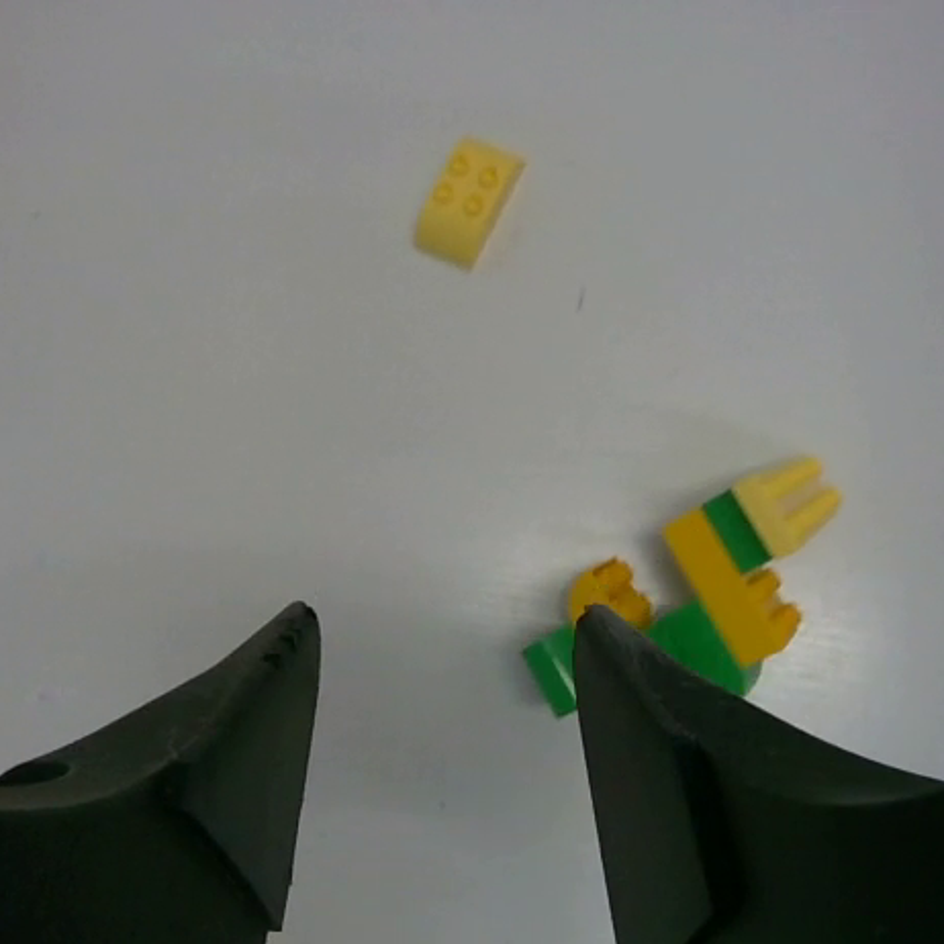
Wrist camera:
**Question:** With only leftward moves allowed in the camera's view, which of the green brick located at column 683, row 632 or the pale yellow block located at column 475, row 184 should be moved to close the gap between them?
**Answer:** the green brick

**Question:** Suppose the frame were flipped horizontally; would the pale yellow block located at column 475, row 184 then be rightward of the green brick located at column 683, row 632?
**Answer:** yes

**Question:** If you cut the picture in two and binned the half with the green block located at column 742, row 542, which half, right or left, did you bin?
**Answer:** right

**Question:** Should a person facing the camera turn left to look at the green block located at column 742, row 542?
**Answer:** yes

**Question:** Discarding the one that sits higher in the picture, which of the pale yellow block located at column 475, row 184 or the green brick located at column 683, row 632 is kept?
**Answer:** the green brick

